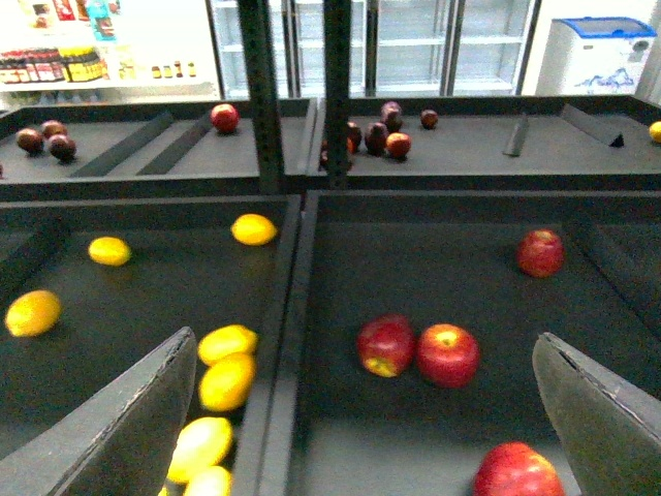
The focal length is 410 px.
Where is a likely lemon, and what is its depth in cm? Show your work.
Location: (253, 229)
Endpoints: (254, 214), (254, 245)
Size in the image = 245 - 214 = 31 px
True size ≈ 6.6 cm
Depth = focal length * true size / size in the image = 410 * 6.6 / 31 = 87.3 cm
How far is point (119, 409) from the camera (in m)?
0.071
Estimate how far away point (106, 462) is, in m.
0.067
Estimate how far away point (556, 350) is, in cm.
9.1
